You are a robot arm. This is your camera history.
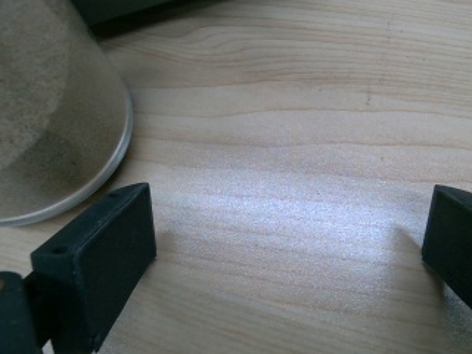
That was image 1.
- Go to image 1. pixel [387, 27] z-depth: 0.171 m.
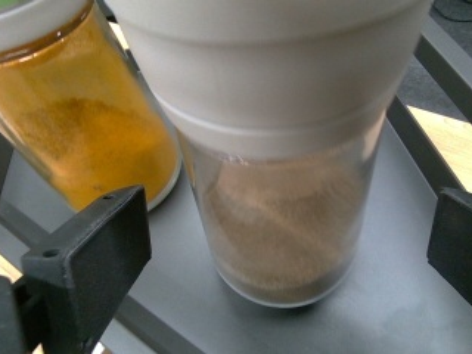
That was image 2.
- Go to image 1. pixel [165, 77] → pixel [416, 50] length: 0.131 m.
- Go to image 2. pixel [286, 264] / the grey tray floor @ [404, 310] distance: 0.076 m.
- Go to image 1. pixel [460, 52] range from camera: 0.160 m.
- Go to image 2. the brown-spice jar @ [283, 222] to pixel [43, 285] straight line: 0.066 m.
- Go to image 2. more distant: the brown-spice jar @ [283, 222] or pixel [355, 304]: Pixel [355, 304].
